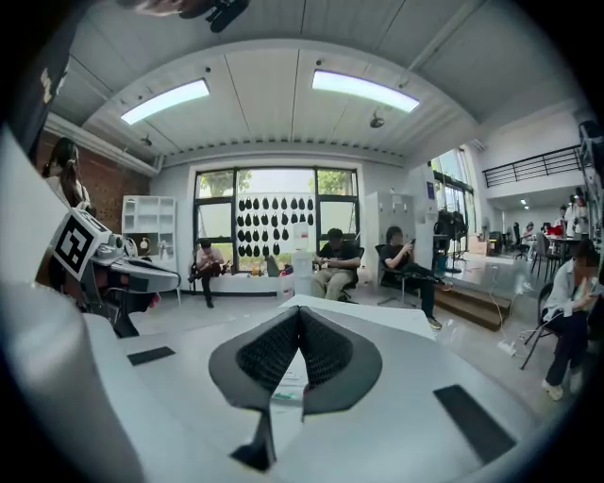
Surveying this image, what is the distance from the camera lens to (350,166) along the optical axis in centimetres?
284.7

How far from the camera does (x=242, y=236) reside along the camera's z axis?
2.745 metres

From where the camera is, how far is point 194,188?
2.541 m

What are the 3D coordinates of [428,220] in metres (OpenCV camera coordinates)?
(3.166, -0.459, 2.864)

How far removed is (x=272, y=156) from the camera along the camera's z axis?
2479 mm

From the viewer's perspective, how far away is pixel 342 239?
196.4cm

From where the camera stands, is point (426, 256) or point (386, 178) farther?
point (386, 178)

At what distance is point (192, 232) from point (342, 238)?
2.834m

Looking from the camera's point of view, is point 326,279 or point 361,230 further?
point 361,230

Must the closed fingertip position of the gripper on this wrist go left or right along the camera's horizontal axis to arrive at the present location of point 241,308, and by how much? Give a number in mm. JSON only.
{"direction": "left", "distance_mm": 961}

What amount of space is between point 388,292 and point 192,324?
122.57 inches

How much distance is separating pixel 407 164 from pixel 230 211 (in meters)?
4.091

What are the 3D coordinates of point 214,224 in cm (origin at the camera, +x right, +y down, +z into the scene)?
(-184.4, -30.7, 271.7)

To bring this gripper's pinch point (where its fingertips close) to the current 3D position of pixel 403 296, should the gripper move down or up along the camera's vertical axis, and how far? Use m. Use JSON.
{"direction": "down", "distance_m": 0.692}

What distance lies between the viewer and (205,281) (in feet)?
6.738

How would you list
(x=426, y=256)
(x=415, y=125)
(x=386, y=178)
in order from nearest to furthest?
(x=415, y=125) < (x=426, y=256) < (x=386, y=178)

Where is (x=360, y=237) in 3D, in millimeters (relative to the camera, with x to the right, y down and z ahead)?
(1235, -29, 2928)

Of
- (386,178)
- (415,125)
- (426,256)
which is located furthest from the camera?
(386,178)

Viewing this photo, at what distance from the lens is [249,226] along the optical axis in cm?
276.2

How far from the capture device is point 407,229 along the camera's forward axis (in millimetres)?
2339

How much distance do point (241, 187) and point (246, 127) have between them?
3.845ft

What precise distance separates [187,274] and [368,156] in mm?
4428

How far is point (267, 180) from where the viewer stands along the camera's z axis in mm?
2795

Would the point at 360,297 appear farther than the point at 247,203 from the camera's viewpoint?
No

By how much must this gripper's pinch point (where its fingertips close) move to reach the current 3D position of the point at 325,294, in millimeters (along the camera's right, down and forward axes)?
(310, 698, 1709)

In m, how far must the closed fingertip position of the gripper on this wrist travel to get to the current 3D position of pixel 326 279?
1.874

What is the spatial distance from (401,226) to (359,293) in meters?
1.466
